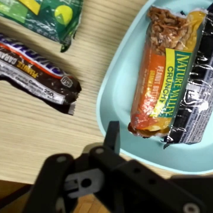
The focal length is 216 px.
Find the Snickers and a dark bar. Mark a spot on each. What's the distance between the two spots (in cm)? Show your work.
Snickers: pixel (11, 65), depth ≈ 18.3 cm
Dark bar: pixel (209, 77), depth ≈ 20.0 cm
Gap in the image plane ≈ 17.4 cm
Depth gap = 20.0 − 18.3 = 1.7 cm
Distance = √(gap in the image plane² + depth gap²) = √(17.4² + 1.7²) = 17.5 cm
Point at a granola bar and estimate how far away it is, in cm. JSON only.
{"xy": [166, 80], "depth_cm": 19.3}
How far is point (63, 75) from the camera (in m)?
0.196
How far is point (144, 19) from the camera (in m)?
0.184
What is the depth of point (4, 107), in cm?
22.1
